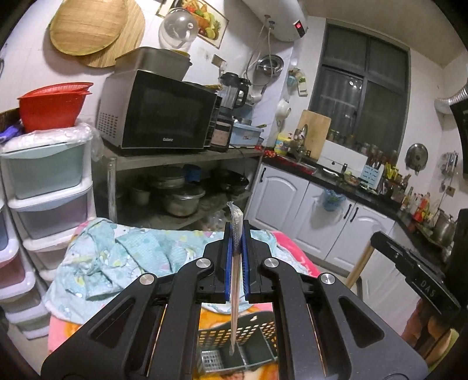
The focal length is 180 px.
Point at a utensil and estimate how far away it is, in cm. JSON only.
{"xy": [179, 202], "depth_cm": 85.2}
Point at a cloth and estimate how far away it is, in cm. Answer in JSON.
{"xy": [108, 255], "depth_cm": 34.7}
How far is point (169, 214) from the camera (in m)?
0.89
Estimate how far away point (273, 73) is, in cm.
137.2
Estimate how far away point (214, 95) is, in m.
0.70
